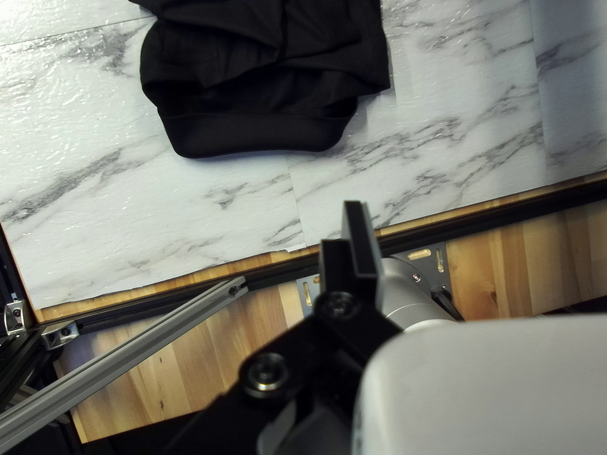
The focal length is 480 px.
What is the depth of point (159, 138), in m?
0.506
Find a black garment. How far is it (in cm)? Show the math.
Location: (264, 46)
Edges: (141, 63), (386, 49)
Size in the image = √((386 − 141)² + (63 − 49)²) = 245 px
True size ≈ 25.1 cm
Distance = focal length × true size ÷ size in the image = 480 × 25.1 ÷ 245 = 49.2 cm
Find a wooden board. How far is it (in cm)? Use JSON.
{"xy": [531, 266], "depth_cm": 61.1}
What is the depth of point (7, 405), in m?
0.414
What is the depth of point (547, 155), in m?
0.581
